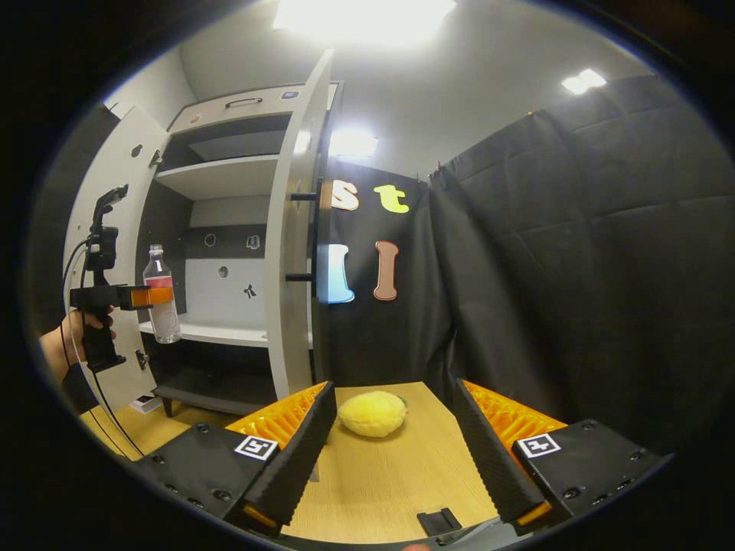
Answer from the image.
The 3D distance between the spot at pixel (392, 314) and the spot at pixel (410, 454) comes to 71.9 cm.
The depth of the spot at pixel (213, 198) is 72.7 cm.
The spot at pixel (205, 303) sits 73.2 cm from the camera.
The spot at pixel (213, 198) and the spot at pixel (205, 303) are 42.4 cm apart.
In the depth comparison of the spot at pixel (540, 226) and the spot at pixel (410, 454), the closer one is the spot at pixel (410, 454).
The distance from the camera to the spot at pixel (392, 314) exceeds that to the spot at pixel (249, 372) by 38.8 cm.
